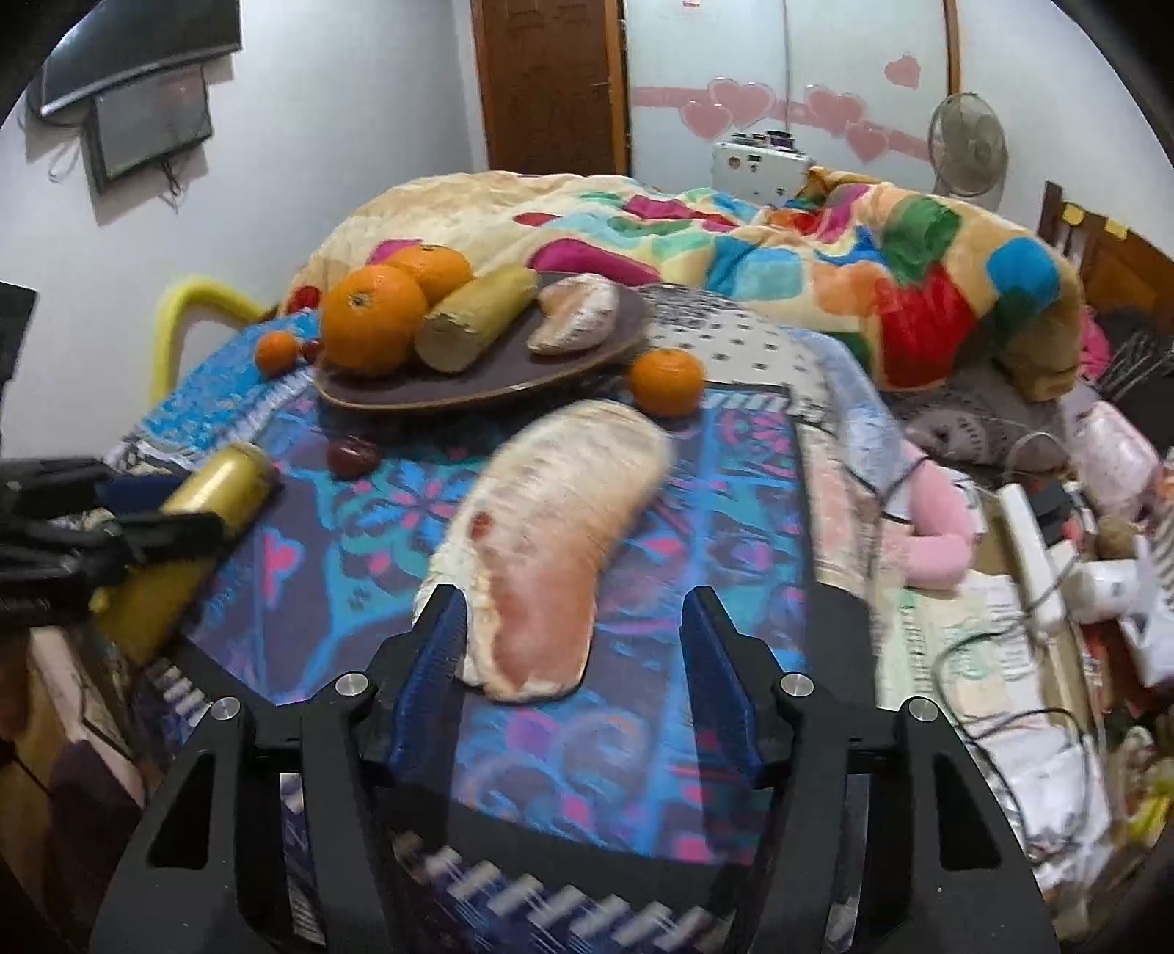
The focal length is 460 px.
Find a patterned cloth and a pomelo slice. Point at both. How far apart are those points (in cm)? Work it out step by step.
Patterned cloth: at (734, 514), depth: about 15.1 cm
Pomelo slice: at (547, 543), depth: about 12.8 cm
Offset across the image: about 6.4 cm
Depth offset = 15.1 - 12.8 = 2.3 cm
Total distance = sqrt(offset across the image^2 + depth offset^2) = sqrt(6.4^2 + 2.3^2) = 6.8 cm
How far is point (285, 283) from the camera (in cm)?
125.6
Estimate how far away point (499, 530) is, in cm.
12.8
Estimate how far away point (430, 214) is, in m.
0.639
